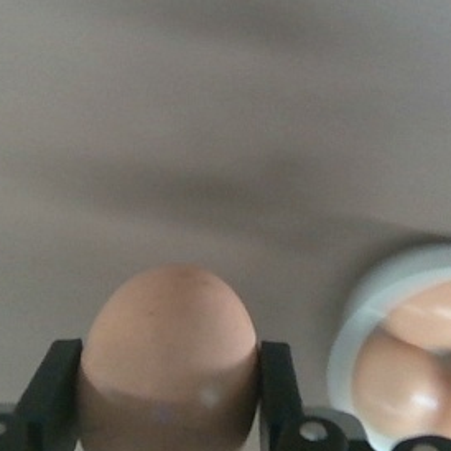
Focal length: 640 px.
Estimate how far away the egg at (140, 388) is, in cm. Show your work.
Actual size ≈ 3.9 cm
Endpoints: (78, 388), (255, 388)
Apparent size = 255 - 78 = 177 px
Depth = focal length · actual size / apparent size = 640 · 3.9 / 177 = 14.1 cm
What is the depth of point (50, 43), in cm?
30.0
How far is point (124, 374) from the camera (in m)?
0.130
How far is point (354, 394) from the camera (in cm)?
29.9
